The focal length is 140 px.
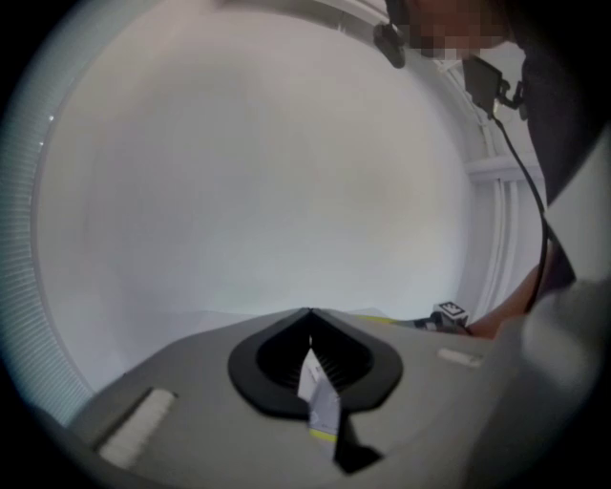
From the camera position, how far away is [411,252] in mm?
682

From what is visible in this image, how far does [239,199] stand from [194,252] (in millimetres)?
235

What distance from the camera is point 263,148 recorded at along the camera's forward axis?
1.382 ft

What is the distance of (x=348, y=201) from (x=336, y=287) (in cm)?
35.1

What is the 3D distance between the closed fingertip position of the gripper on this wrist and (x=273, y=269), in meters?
0.407

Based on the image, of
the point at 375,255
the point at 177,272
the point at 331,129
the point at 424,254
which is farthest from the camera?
the point at 424,254

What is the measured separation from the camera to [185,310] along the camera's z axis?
1.381 feet

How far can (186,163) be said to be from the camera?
0.355 metres

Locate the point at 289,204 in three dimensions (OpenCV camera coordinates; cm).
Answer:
(-5.8, -13.1, 47.6)

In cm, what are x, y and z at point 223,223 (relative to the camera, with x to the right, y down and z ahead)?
(-26.8, -6.3, 42.5)

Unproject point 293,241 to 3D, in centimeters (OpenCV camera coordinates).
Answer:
(-4.7, -0.8, 49.8)

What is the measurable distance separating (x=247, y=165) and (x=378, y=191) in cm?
52.5

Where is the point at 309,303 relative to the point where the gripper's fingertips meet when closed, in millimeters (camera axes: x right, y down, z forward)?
(3, 189, 447)

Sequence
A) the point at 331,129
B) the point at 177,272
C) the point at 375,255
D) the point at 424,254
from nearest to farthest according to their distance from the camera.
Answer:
the point at 177,272 < the point at 331,129 < the point at 375,255 < the point at 424,254

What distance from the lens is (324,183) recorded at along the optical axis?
49.7cm

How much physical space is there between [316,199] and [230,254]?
35.1 cm

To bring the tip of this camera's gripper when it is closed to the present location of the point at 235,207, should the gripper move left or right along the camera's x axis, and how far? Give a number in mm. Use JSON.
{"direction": "left", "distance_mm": 238}

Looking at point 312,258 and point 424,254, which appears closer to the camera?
point 312,258

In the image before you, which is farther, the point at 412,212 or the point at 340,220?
the point at 412,212

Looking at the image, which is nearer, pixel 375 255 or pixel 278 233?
pixel 278 233

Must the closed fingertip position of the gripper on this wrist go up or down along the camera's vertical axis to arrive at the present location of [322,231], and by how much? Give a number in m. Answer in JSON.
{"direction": "up", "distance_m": 0.097}

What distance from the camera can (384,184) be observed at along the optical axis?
0.571 metres

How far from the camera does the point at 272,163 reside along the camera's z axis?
1.437 feet

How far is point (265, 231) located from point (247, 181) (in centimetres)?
17.4

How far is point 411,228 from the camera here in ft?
2.155

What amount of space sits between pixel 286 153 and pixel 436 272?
116.2cm

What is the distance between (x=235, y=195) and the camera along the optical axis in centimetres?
42.2
